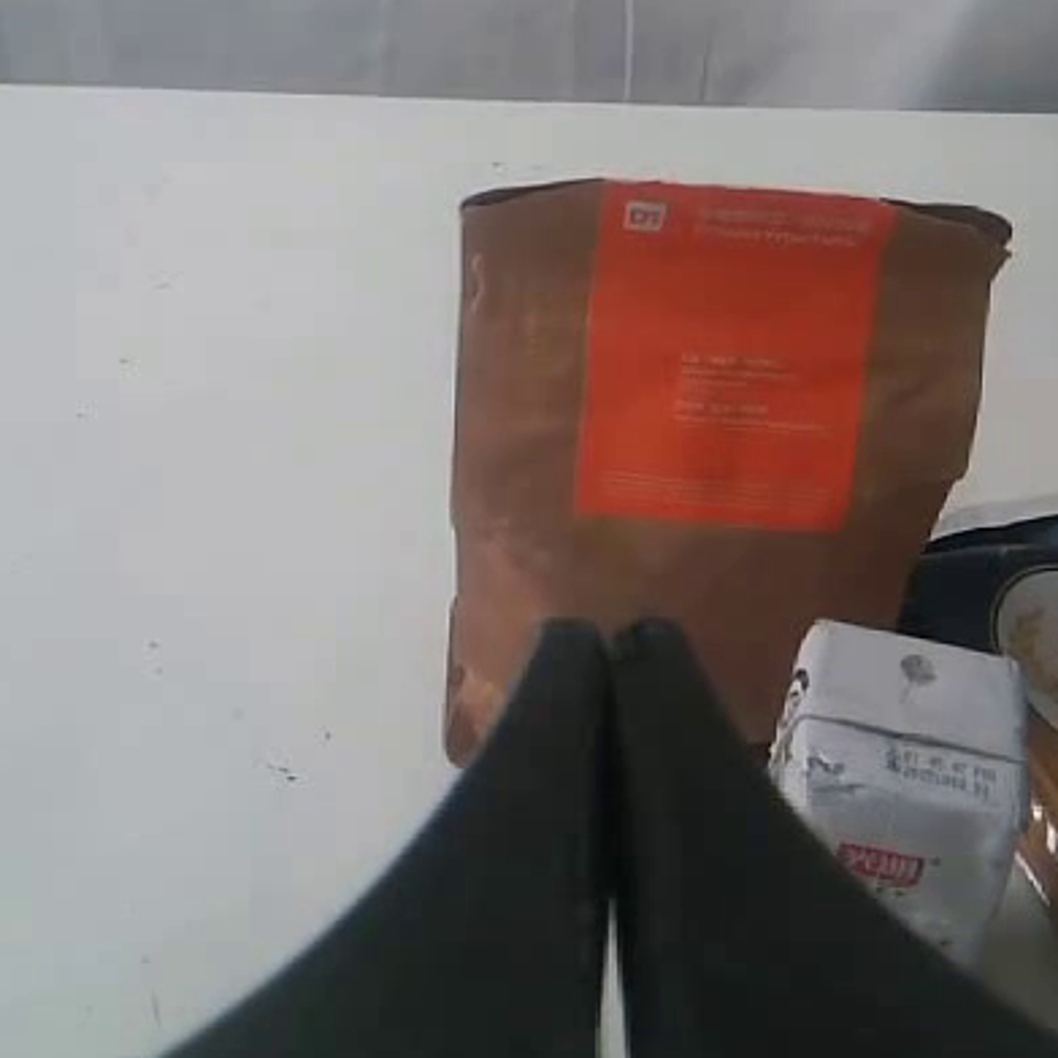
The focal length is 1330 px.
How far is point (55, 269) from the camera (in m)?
0.577
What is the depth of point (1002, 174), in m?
0.697
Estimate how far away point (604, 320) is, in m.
0.303
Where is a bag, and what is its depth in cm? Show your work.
Position in the image: (718, 382)
Edges: (456, 468), (948, 488)
Size in pixels = √((948 - 456)² + (488 - 468)²) = 492 px
Physical size ≈ 11.8 cm
Distance = focal length × physical size / size in pixels = 1330 × 11.8 / 492 = 31.9 cm
